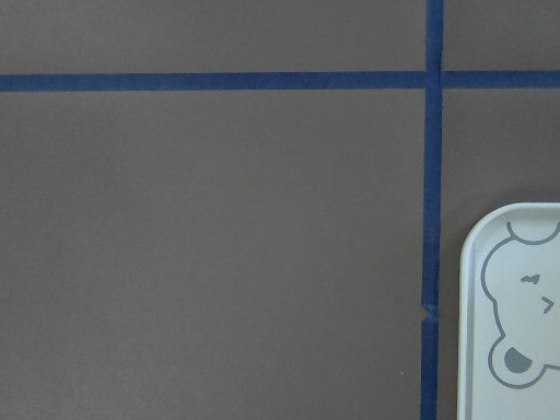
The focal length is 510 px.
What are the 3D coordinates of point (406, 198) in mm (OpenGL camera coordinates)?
(74, 7, -297)

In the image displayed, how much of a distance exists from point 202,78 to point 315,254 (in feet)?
0.40

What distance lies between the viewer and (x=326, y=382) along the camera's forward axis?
0.30 meters

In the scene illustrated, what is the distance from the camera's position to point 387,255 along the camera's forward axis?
298mm

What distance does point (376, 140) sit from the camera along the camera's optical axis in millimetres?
297

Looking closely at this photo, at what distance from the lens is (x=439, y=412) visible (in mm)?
298

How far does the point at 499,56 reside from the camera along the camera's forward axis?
292 millimetres

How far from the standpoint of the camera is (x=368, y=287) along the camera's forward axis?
0.30 m

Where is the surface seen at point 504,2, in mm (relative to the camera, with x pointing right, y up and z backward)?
(128, 118, -291)

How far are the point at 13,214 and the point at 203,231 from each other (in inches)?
4.51

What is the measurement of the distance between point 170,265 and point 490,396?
20.6 cm

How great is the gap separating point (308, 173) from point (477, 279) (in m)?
0.12

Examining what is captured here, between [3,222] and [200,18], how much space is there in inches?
6.64

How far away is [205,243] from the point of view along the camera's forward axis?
30.3 centimetres

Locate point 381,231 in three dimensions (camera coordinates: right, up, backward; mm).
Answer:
(60, -13, -298)

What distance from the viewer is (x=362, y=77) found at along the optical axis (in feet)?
0.97

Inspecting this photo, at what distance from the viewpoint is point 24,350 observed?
1.018 feet

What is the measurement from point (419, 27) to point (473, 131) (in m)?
0.07
